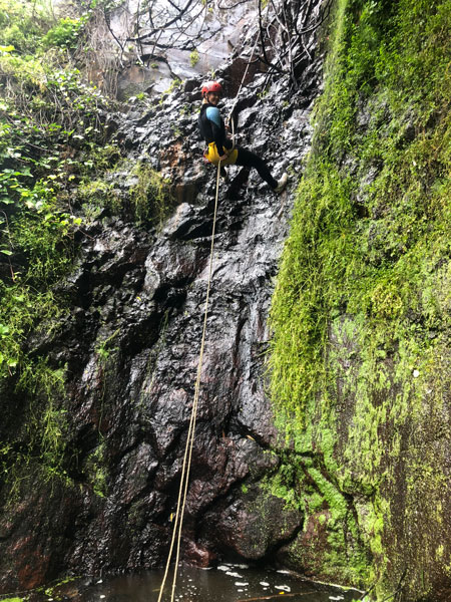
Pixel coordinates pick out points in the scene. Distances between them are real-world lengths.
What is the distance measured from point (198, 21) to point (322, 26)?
3.54 metres

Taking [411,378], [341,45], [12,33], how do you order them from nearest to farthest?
[411,378], [341,45], [12,33]

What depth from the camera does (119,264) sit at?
4586mm

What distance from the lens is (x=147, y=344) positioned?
4.36m

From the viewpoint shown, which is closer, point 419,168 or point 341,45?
point 419,168

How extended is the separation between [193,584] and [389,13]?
17.8ft

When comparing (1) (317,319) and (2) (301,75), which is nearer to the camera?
(1) (317,319)

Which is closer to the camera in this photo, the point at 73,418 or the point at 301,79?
the point at 73,418

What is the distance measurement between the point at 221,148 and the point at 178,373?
8.65 ft

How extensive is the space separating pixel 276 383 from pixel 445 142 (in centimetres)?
243

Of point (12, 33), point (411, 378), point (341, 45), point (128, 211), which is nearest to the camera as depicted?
point (411, 378)

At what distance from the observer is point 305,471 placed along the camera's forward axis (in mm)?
3289

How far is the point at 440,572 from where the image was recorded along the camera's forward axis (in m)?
2.14

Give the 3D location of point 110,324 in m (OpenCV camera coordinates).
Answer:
(-1.32, 0.27, 4.30)

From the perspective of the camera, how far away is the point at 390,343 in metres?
2.81

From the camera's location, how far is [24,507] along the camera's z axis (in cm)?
342

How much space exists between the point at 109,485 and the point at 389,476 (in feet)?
8.69

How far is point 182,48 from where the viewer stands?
643 cm

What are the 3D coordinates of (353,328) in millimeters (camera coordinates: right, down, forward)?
(1101, 237, 3213)

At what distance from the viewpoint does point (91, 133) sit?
5.45 meters

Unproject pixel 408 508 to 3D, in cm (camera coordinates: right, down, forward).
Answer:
(119, 134, 242)

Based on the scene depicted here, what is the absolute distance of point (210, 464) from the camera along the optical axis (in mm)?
3713

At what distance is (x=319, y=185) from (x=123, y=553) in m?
4.18
